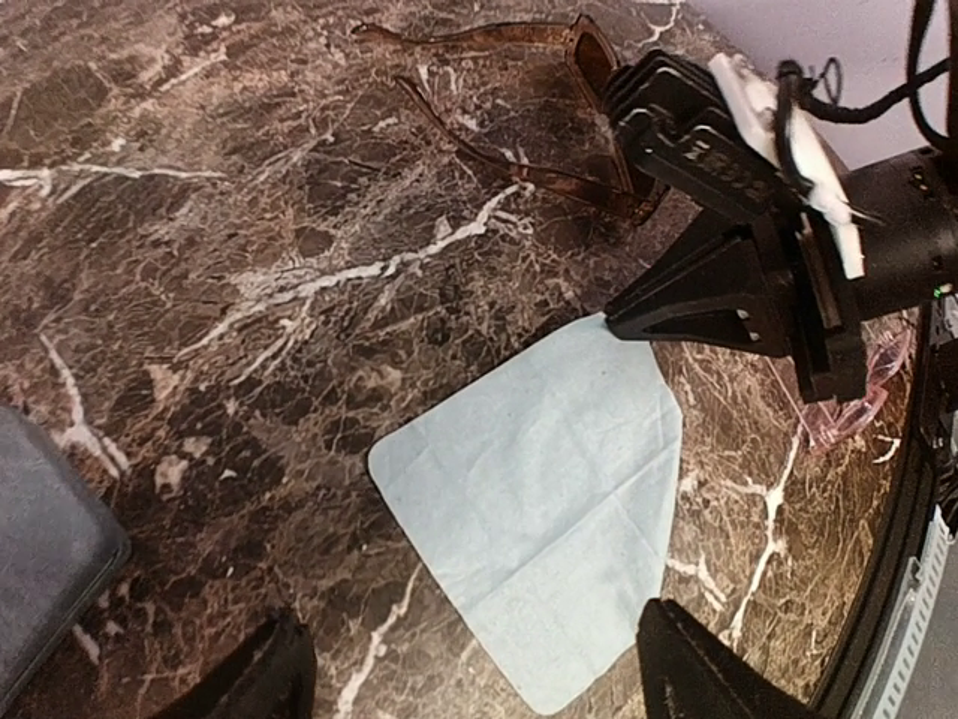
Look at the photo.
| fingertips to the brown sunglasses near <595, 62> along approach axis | 265 mm |
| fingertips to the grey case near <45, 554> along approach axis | 15 mm |
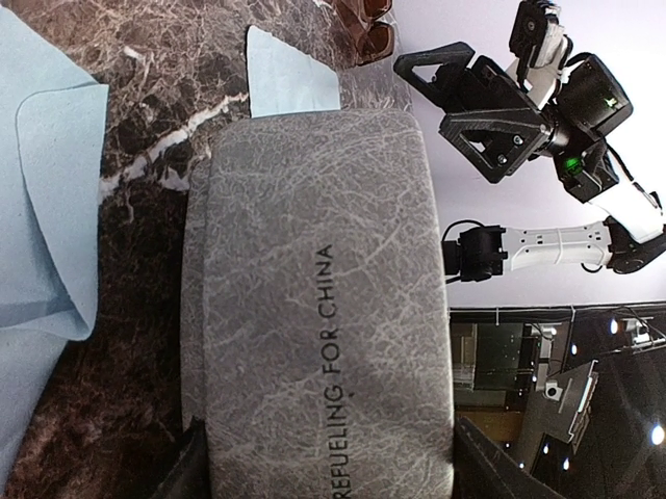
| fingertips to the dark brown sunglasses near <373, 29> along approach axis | 362 mm |
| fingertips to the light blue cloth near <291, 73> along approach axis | 187 mm |
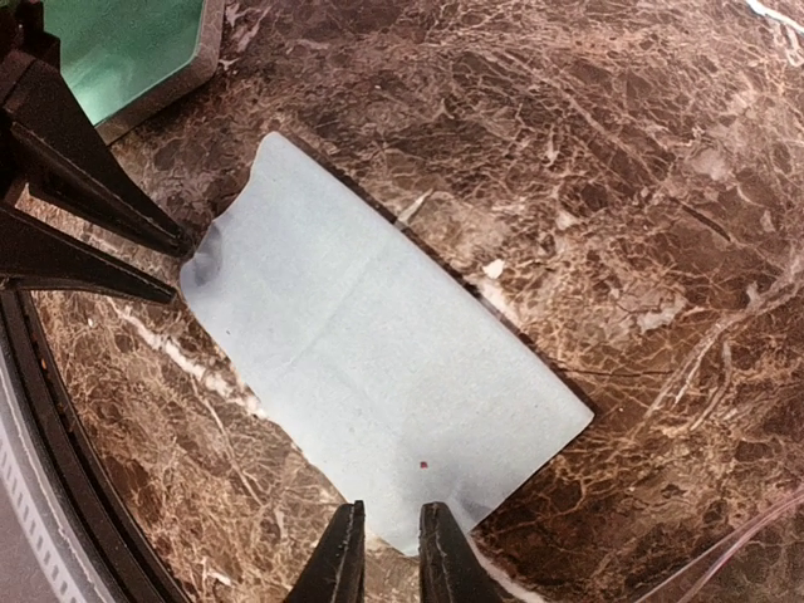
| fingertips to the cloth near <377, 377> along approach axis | 40 mm |
